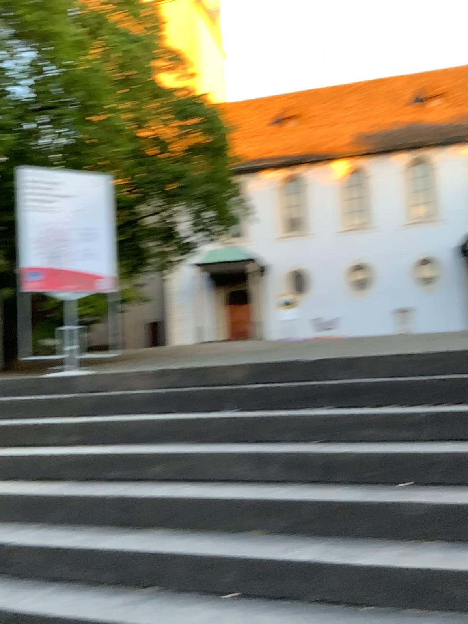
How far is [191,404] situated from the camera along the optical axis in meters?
3.83

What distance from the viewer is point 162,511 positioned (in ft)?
9.60

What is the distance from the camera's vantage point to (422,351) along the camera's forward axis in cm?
398

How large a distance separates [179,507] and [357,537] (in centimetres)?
84

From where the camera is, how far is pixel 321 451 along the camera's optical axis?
3066 mm

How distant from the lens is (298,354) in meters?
4.29

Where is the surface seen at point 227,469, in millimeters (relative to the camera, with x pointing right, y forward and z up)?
(-34, 3228, -804)

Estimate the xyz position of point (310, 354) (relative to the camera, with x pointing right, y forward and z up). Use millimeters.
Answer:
(504, 4220, -282)

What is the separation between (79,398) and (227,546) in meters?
2.13

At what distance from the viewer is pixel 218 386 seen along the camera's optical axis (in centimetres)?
396

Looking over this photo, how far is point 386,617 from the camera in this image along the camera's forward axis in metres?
2.09

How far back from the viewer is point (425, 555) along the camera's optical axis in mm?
2291

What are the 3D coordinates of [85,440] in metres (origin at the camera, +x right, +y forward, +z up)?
(-0.90, 3.83, -0.78)

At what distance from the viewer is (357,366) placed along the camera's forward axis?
153 inches

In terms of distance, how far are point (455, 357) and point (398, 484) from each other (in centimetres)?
132

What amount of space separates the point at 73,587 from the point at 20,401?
7.27 ft
